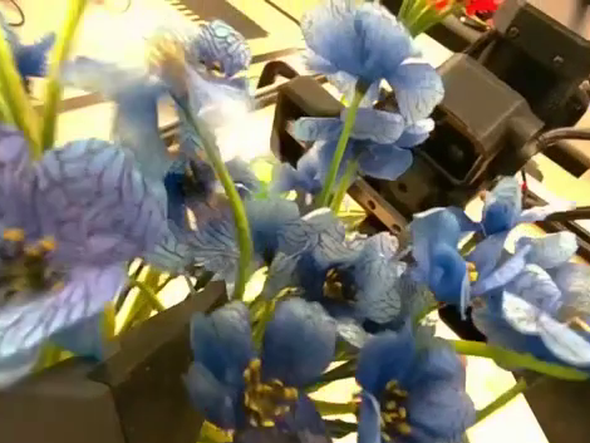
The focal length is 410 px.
Input: With only leftward moves allowed in the camera's view, which of the blue blossom located at (x=37, y=227) or the blue flower stem located at (x=549, y=368) should be moved to close the gap between them?
Output: the blue flower stem
Input: With x increasing toward the image's left edge, which of the blue blossom located at (x=37, y=227) or the blue flower stem located at (x=549, y=368) has the smaller x?
Output: the blue flower stem
Input: If you slide a sheet of paper down over the printed photo from its top edge, which of the blue blossom located at (x=37, y=227) or the blue flower stem located at (x=549, y=368) gets hidden first?
Output: the blue blossom
